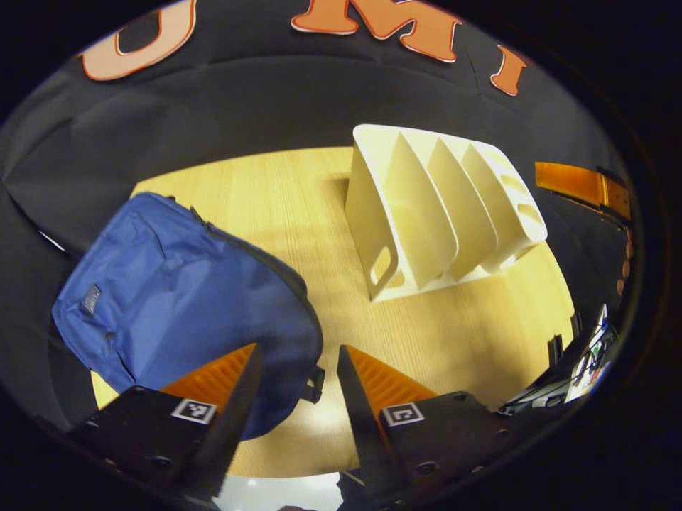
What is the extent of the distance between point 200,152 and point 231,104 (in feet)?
0.568

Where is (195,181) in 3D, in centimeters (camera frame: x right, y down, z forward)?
(-34.1, -21.1, 44.1)

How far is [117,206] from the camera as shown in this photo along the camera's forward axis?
0.406m

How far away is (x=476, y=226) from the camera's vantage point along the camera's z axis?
11.08 inches

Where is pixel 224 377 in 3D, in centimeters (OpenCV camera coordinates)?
(-5.4, 6.9, 8.6)

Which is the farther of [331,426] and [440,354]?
[440,354]

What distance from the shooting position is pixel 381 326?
31.4 centimetres

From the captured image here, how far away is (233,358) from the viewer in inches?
4.28

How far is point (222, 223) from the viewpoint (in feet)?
1.253

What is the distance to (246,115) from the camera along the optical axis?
1.212 feet

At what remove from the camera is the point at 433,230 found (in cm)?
28.2

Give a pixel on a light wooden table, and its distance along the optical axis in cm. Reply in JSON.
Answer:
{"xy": [285, 191], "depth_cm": 44.1}

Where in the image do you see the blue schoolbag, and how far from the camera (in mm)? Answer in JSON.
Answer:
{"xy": [177, 298], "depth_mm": 218}

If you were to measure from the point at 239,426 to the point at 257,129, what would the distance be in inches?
22.14

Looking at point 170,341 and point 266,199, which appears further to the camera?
point 266,199

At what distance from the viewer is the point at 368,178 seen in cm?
27.8

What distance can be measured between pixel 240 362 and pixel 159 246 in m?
0.248

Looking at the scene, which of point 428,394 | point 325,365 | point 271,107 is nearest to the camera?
point 428,394

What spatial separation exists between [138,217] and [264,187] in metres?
0.269
